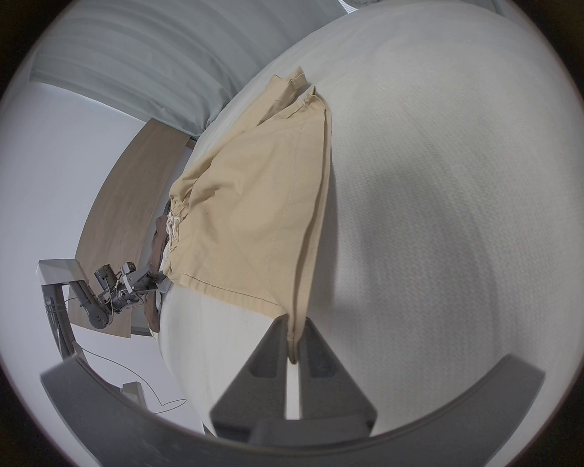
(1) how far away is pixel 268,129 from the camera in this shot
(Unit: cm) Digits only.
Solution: 16
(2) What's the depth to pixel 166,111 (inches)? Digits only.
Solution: 33
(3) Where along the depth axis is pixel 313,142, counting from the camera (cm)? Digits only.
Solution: 12
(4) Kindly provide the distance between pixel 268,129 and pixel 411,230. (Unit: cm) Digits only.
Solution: 17
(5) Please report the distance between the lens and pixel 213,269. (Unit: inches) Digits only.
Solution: 7
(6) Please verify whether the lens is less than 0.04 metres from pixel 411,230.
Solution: nope
